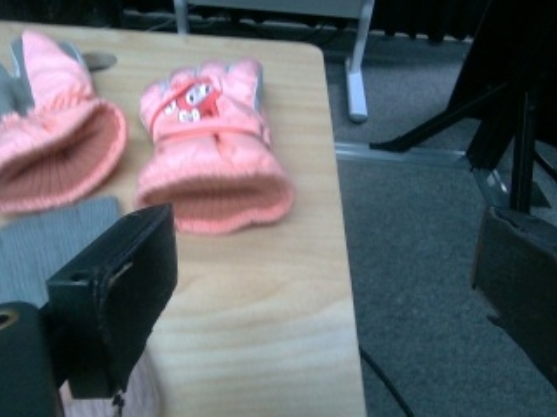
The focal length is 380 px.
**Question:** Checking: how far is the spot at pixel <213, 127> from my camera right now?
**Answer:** 0.242 m

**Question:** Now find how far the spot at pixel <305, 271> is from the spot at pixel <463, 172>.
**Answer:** 1.194 m

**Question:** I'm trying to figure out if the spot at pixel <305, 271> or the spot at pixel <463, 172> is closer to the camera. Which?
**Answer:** the spot at pixel <305, 271>

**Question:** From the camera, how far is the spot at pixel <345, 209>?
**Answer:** 1.101 m

